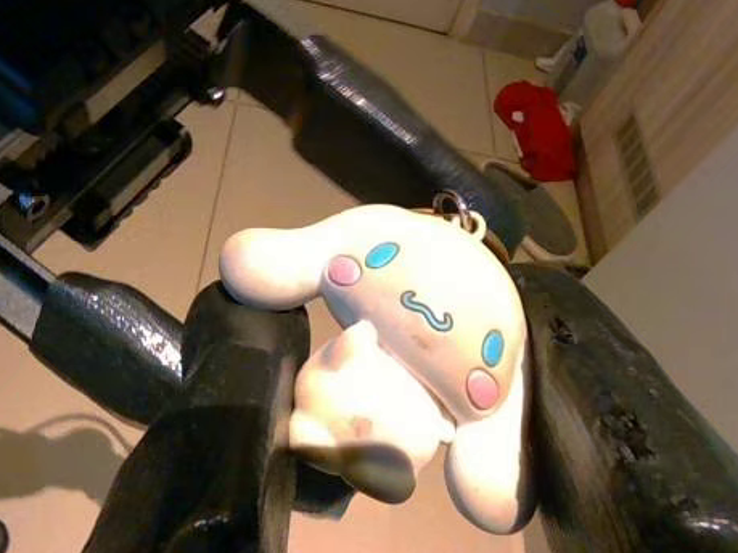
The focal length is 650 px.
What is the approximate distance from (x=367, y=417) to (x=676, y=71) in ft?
3.42

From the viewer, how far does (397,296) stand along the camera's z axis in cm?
8.3

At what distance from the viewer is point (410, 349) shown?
0.267ft

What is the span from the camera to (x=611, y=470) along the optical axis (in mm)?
62

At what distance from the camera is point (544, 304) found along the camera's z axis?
8.4cm

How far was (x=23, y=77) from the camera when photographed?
0.10 m

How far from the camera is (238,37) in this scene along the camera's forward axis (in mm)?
146

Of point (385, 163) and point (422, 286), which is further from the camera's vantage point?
point (385, 163)

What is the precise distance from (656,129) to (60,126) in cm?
101.2

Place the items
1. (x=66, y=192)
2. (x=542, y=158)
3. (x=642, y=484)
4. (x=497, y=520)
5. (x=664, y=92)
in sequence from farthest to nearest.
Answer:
1. (x=542, y=158)
2. (x=664, y=92)
3. (x=66, y=192)
4. (x=497, y=520)
5. (x=642, y=484)

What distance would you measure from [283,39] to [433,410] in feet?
0.31

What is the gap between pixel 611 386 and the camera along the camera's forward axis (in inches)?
2.69

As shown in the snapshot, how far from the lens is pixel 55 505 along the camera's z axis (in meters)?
0.80

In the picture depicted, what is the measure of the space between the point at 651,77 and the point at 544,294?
1051 millimetres

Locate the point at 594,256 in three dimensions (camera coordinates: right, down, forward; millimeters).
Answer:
(360, -32, 1060)

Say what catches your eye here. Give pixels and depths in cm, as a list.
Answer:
- white plastic puppy-shaped keychain charm [393, 349]: 8.3 cm

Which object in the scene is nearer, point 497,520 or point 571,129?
point 497,520

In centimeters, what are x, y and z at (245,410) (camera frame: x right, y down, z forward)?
(-1.3, 1.4, 7.0)
